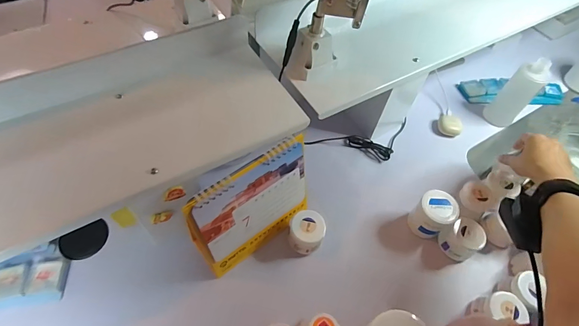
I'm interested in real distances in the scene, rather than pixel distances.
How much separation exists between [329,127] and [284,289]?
0.980 feet

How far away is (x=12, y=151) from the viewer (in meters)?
0.392

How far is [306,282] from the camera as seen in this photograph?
0.497m

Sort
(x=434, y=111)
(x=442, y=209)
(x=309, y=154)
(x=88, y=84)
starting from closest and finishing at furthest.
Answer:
(x=88, y=84) < (x=442, y=209) < (x=309, y=154) < (x=434, y=111)

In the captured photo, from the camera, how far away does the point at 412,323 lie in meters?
0.386

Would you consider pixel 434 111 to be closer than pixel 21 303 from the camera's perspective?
No

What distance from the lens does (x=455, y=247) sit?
492mm

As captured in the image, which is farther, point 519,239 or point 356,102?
point 356,102

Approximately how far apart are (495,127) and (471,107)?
64 mm

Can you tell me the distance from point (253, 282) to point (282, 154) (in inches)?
8.40

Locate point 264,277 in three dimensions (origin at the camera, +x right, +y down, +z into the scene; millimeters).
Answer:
(-38, 173, 492)

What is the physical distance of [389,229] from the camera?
0.519 metres

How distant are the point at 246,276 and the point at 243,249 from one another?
4.7 cm

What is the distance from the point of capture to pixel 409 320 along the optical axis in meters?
0.388

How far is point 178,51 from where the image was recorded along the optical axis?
45.6cm

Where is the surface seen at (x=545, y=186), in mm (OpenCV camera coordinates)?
(302, 28, 382)

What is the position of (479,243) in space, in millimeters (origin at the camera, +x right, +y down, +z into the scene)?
(281, 119, 479)

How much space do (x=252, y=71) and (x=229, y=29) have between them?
0.237 ft

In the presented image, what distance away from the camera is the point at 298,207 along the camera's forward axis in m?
0.512

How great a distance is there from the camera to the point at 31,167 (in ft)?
1.260

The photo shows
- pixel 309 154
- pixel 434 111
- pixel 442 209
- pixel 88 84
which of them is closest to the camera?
pixel 88 84

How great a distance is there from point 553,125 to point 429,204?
16.45 inches

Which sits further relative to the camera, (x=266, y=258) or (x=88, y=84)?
(x=266, y=258)
